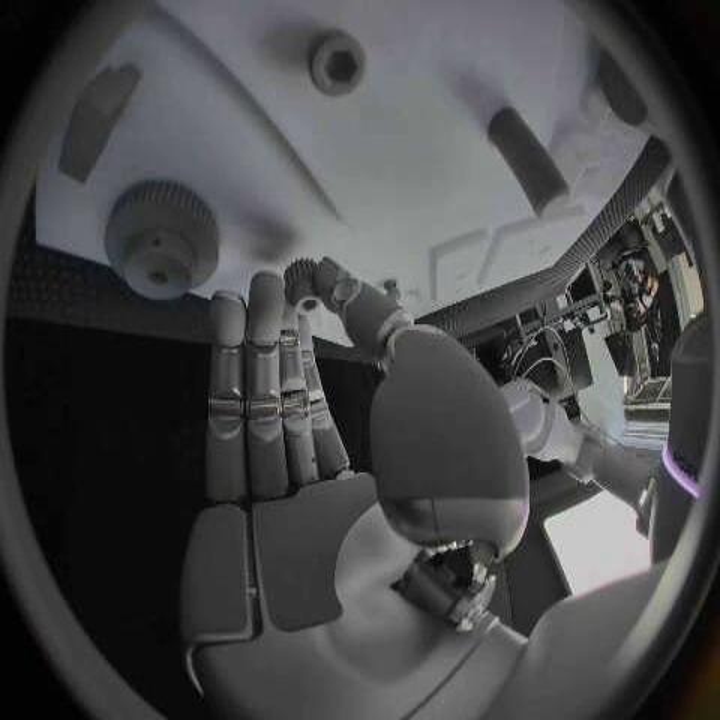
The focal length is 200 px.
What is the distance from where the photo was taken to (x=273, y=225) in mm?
96

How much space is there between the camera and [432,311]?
1.012 ft

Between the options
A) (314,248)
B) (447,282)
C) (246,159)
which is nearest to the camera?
(246,159)

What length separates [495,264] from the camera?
189 mm

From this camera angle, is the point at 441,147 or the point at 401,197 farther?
the point at 401,197

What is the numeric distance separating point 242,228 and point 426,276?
6.78 inches

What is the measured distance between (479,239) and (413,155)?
0.109m

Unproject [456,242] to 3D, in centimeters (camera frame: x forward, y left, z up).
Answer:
(14.2, -8.4, 7.7)

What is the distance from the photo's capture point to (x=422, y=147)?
6.2 cm

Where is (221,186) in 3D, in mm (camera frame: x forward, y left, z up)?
(64, 58, 60)

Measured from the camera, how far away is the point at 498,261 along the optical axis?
18.5 cm

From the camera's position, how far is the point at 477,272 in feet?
0.644

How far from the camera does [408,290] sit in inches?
8.44

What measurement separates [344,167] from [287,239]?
5.7 cm

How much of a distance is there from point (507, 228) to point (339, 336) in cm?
24.5

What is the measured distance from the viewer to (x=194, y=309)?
138mm

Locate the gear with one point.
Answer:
(159, 234)
